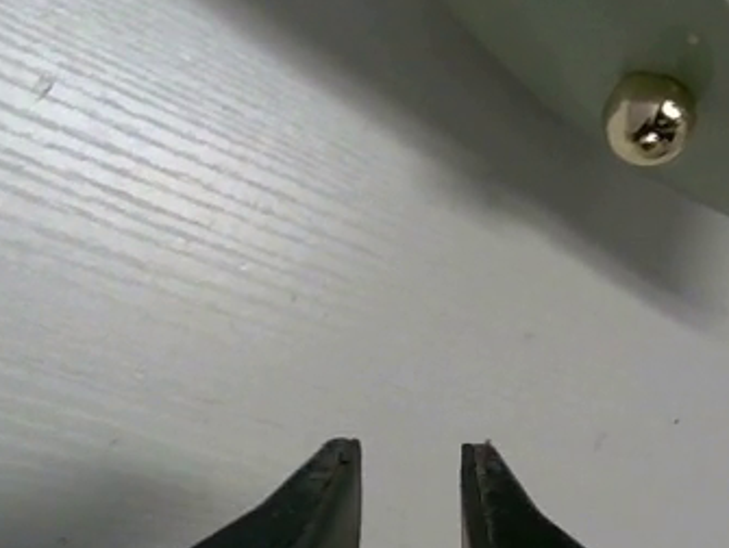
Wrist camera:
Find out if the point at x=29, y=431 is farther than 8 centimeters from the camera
yes

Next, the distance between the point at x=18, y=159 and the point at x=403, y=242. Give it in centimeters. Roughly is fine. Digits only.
10

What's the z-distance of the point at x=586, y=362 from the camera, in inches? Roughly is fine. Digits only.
11

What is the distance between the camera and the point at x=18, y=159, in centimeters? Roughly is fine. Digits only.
20

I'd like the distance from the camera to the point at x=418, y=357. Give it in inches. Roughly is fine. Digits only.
10

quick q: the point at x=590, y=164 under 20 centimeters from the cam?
no

